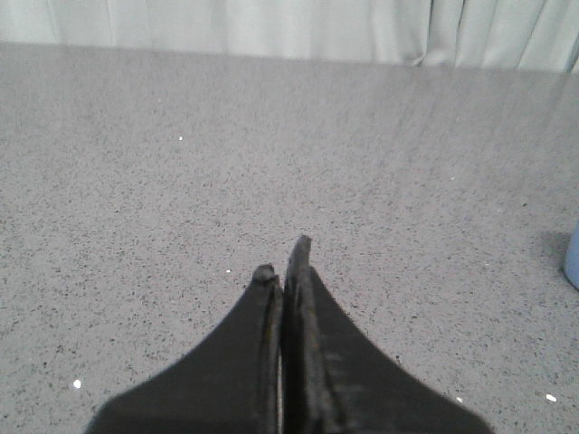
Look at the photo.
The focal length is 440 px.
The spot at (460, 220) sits 45 cm from the camera.
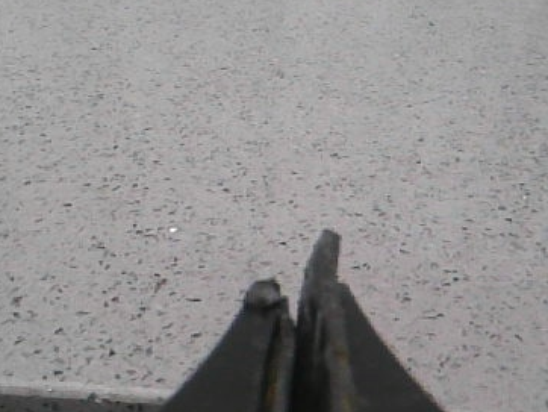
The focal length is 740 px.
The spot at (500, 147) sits 31 cm from the camera.
